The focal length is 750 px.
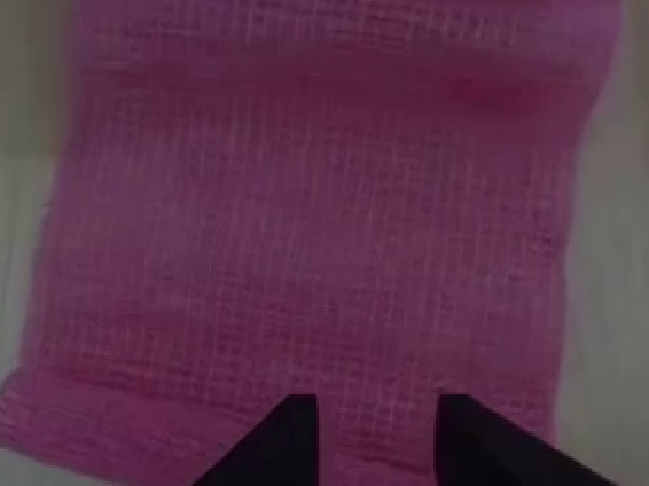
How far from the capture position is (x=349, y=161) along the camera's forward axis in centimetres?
13.5

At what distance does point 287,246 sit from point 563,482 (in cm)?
6.9

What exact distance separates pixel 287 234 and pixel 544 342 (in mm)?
48

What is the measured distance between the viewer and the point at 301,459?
0.082m

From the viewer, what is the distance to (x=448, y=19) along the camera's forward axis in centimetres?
12.8

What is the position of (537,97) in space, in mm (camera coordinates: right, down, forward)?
(36, -24, 130)

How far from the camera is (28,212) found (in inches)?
5.66

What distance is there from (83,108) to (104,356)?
0.048 meters

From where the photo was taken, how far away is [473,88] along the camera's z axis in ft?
0.428

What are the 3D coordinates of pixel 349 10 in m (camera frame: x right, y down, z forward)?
(0.004, -0.039, 0.130)

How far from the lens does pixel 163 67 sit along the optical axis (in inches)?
5.39

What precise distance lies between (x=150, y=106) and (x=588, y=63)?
0.077m

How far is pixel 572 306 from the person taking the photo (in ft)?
0.431

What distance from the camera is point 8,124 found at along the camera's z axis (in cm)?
14.8

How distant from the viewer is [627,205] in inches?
5.30

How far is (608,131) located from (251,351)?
0.075m

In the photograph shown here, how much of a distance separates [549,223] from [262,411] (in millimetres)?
59

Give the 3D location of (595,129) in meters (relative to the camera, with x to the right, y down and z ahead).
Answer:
(0.049, -0.020, 0.138)
